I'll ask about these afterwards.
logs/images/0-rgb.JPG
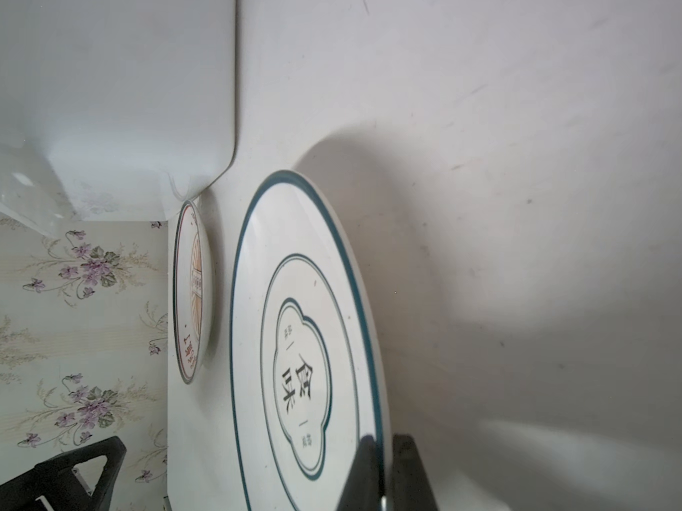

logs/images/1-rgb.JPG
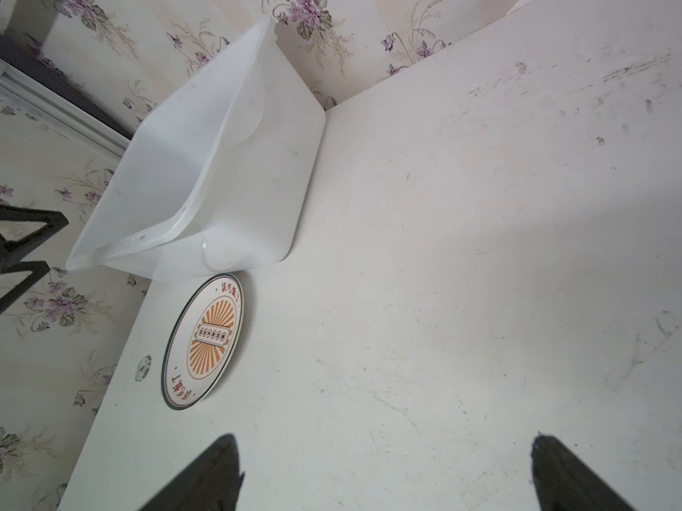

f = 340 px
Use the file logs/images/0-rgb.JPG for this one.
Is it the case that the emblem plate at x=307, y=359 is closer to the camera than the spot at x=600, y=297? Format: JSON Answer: {"estimate": false}
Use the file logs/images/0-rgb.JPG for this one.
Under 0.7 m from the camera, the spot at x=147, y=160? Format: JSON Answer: {"estimate": true}
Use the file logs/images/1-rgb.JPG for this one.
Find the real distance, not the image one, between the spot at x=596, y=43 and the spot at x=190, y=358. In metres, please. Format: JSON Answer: {"estimate_m": 0.604}
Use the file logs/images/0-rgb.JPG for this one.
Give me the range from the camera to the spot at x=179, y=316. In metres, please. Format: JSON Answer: {"estimate_m": 0.444}
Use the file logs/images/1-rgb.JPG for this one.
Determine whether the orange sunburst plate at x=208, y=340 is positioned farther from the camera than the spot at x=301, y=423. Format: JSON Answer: {"estimate": true}
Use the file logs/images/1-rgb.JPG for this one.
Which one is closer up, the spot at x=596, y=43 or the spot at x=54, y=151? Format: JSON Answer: {"estimate": "spot at x=596, y=43"}
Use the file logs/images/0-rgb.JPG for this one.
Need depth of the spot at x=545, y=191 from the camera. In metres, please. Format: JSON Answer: {"estimate_m": 0.072}
